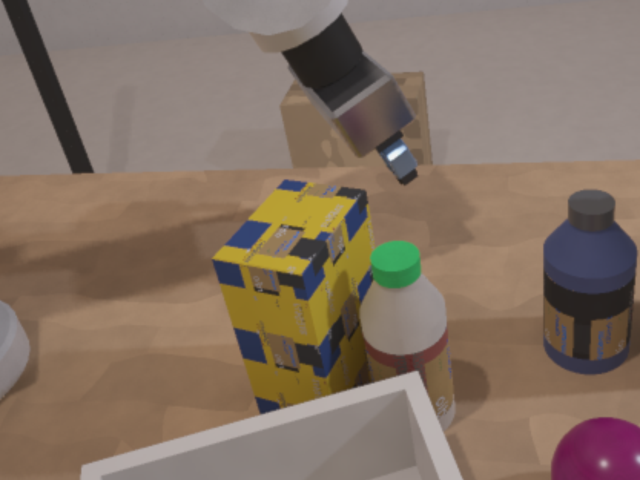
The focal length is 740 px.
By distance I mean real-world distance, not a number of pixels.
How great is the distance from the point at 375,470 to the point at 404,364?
74mm

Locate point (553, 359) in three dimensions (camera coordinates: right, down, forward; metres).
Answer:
(0.171, 0.088, 0.534)

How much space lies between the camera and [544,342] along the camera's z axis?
0.55 metres

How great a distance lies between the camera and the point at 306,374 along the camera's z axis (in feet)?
1.56

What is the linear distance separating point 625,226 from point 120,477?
0.46 m

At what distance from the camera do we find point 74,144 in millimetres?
2274

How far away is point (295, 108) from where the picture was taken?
7.325ft

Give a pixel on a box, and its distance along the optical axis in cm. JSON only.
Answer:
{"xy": [300, 292], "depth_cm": 43.0}

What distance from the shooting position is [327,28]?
53.8cm

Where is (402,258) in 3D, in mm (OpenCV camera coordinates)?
(50, 11, 441)

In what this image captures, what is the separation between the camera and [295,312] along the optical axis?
1.454 ft

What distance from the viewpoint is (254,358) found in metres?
0.49

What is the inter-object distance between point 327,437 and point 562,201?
1.193 feet

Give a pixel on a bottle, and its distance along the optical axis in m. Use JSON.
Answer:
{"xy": [588, 287], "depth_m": 0.473}

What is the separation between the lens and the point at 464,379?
538mm
